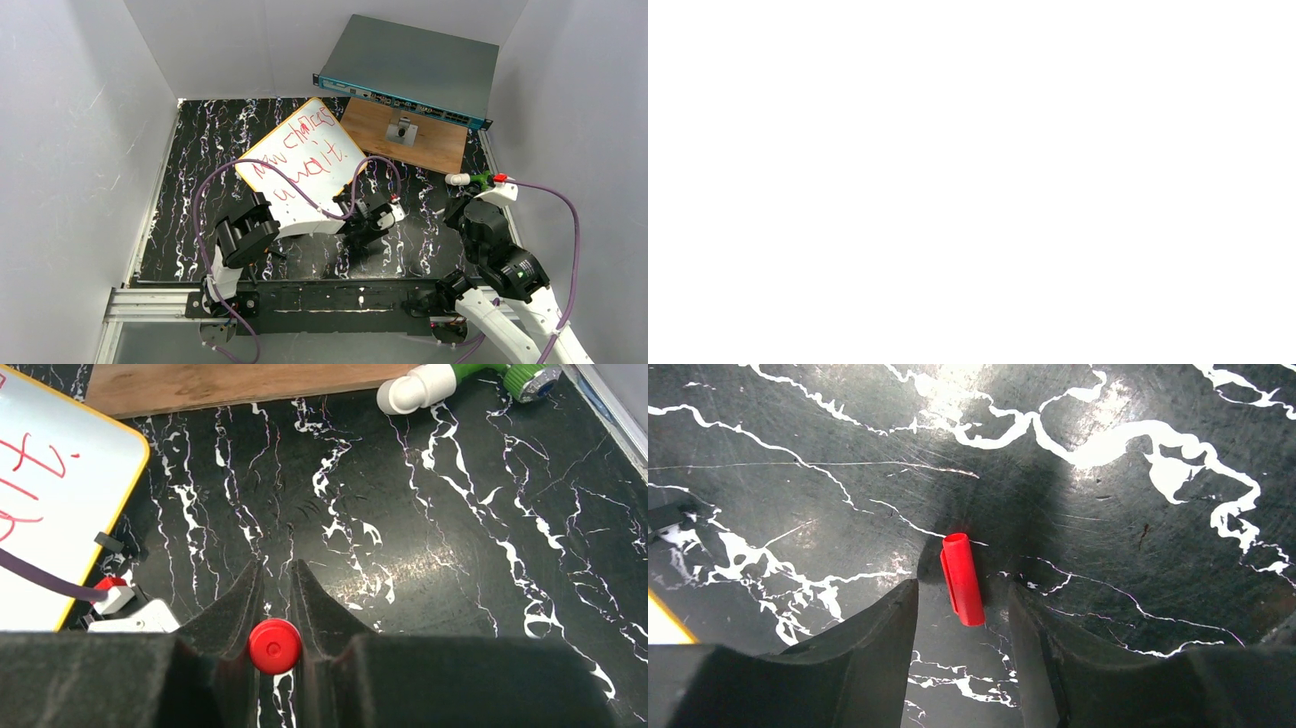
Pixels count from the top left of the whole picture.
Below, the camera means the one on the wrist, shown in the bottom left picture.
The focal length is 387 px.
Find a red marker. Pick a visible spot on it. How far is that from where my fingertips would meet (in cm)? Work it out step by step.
Where the fingertips would meet: pixel (277, 567), depth ≈ 14.9 cm
Red marker: pixel (275, 647), depth ≈ 9.0 cm
Ahead = object depth - fingertip depth = 9.0 - 14.9 = -5.9 cm
Right of the fingertips ≈ 0.0 cm
Down from the fingertips ≈ 1.1 cm
Straight-line distance = sqrt(ahead^2 + right^2 + down^2) = sqrt((-5.9)^2 + 0.0^2 + 1.1^2) = 6.0 cm
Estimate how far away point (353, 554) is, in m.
0.363
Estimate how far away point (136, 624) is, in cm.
23.5
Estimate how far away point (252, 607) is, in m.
0.098
